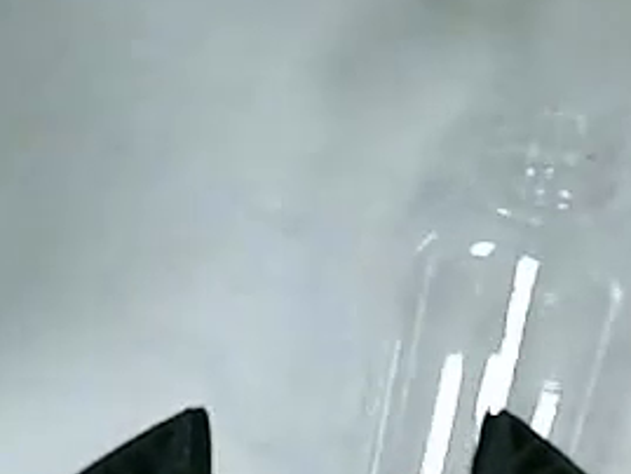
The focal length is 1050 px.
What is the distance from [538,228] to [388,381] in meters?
0.039

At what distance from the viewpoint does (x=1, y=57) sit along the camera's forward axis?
0.567ft

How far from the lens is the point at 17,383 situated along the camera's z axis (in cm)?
19.2

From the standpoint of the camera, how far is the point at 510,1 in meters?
0.177

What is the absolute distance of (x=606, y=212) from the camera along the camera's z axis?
190 millimetres

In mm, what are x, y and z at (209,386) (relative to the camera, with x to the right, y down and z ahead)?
(-20, 28, 195)

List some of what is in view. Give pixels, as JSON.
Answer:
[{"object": "clear bottle", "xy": [465, 346]}]

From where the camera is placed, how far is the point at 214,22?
6.81 inches

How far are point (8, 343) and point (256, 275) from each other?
0.047 meters

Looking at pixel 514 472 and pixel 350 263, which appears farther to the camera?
pixel 350 263

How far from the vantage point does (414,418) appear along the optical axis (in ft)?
0.658

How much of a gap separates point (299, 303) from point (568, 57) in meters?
0.062

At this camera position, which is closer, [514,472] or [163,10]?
[514,472]

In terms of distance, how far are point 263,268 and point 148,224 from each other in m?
0.022

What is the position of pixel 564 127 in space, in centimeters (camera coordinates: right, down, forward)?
(4.3, -1.8, 18.4)

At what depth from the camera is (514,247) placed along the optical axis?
0.191 metres

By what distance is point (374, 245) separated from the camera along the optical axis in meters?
0.189
